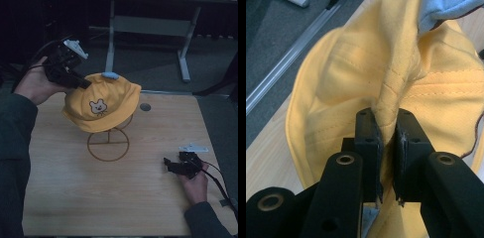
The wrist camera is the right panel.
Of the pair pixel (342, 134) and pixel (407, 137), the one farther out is pixel (342, 134).
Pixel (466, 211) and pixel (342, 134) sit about 9 centimetres from each other.
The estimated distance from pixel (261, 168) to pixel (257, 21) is 138 centimetres.
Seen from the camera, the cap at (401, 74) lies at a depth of 9 centimetres.
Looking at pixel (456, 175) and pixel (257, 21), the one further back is pixel (257, 21).
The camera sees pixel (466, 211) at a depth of 5 centimetres.
